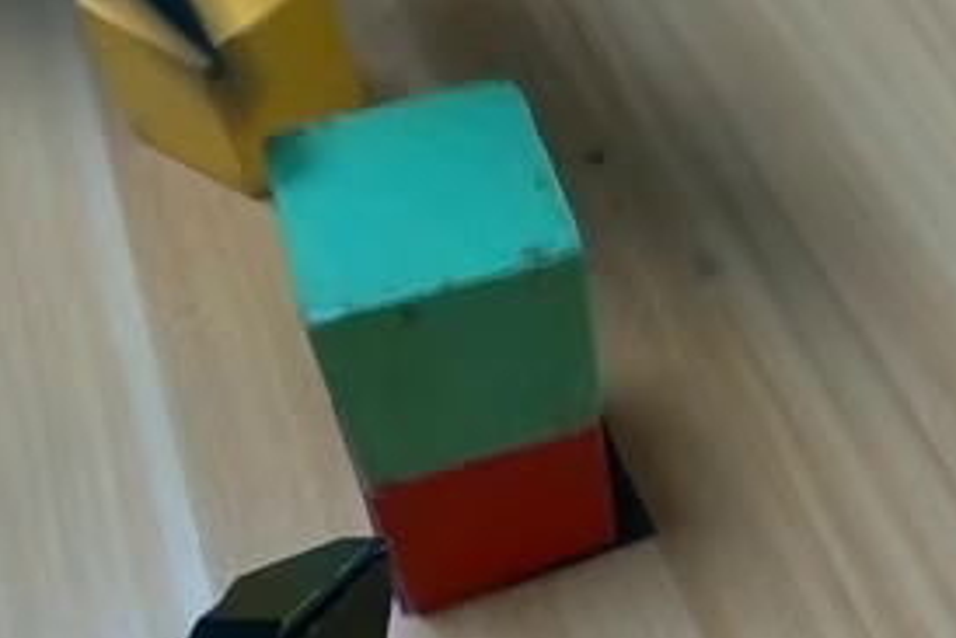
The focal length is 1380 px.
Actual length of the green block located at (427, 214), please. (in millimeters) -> ~56 mm.
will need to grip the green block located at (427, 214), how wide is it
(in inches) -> ~1.5 in.
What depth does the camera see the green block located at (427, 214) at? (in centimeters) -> ~20.0 cm.
